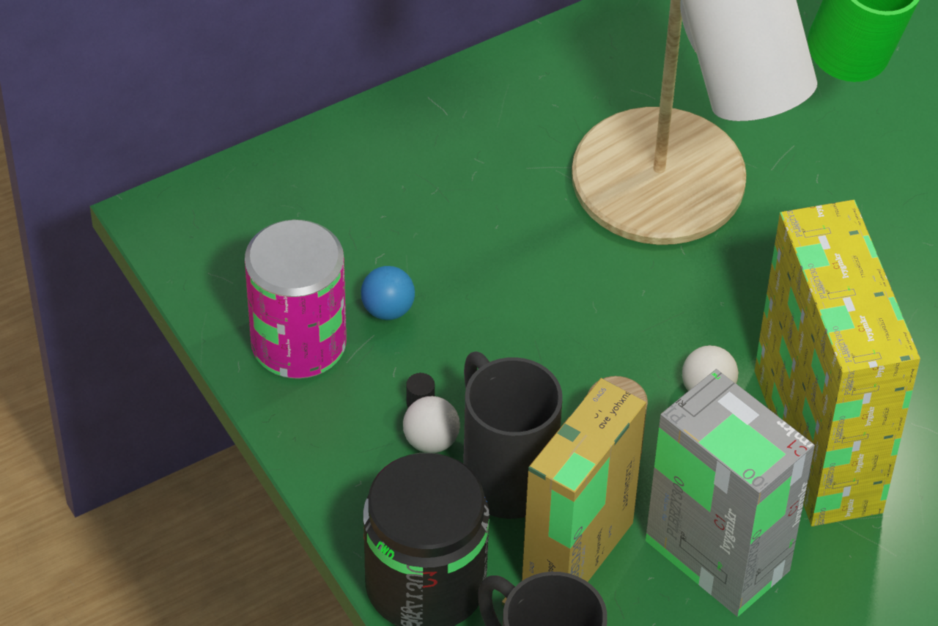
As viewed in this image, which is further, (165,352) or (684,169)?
(165,352)

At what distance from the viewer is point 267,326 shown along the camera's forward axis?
2.087 metres

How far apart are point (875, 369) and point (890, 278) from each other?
304 mm

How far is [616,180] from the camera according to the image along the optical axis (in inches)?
88.38

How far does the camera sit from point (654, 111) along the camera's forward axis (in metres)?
2.292

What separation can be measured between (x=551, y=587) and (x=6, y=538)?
1035 mm

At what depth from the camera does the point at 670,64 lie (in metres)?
2.150

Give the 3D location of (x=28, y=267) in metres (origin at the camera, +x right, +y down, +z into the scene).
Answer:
(-0.400, -0.041, 2.512)

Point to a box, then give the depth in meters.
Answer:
[728,491], 1.911 meters

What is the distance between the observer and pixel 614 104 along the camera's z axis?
2315mm

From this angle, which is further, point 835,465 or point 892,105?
point 892,105

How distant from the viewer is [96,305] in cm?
258.4

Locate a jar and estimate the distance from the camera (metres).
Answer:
(425, 541), 1.911 metres

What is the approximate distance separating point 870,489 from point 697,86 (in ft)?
1.469

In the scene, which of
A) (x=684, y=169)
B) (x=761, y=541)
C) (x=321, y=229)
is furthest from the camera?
(x=684, y=169)

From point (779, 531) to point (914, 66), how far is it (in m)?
0.555

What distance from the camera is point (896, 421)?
197.0 cm

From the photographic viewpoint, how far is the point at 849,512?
2053 millimetres

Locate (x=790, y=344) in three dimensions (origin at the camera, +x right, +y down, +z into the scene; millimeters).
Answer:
(236, 23, 2027)
